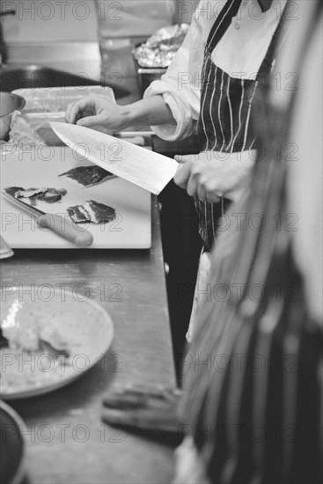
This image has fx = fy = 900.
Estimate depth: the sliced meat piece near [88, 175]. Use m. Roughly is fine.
1.7 metres
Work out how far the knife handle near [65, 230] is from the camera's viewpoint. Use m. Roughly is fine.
1.5 metres
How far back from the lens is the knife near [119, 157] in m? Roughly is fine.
1.7 metres
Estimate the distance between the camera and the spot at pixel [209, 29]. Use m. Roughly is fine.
1.9 metres
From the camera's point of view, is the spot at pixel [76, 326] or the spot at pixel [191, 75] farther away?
The spot at pixel [191, 75]
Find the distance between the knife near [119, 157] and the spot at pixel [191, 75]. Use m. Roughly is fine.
0.4 metres
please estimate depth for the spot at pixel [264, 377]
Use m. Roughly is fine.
1.0 metres
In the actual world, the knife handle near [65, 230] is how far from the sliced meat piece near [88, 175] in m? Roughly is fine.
0.2 metres
